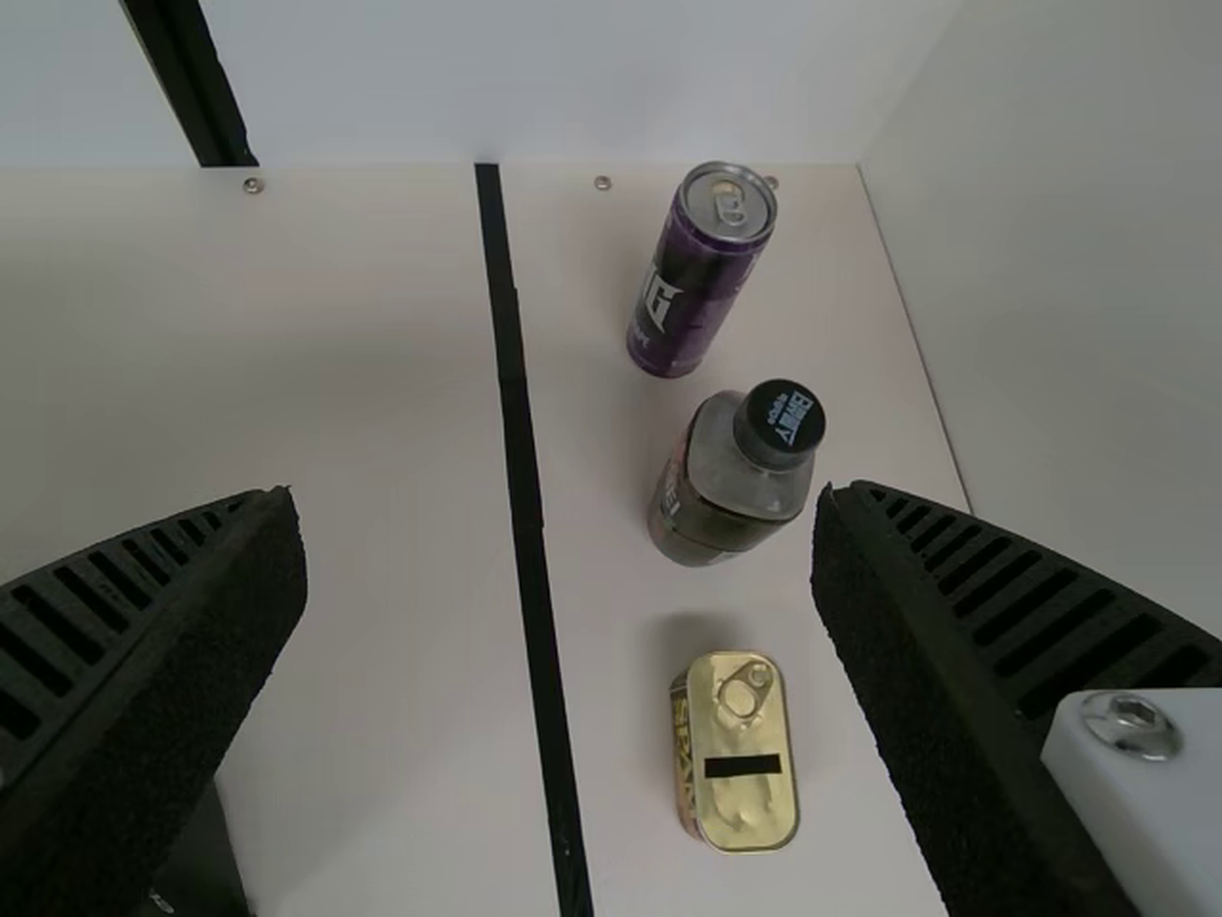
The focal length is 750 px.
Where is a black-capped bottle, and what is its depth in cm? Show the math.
Position in the image: (736, 480)
Opposite edges: (681, 444), (803, 505)
Size in pixels = sqrt((803 - 681)^2 + (505 - 444)^2) = 136 px
Physical size ≈ 6.8 cm
Depth = focal length * physical size / size in pixels = 750 * 6.8 / 136 = 37.5 cm
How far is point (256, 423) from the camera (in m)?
0.471
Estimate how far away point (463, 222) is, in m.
0.552
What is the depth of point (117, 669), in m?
0.073
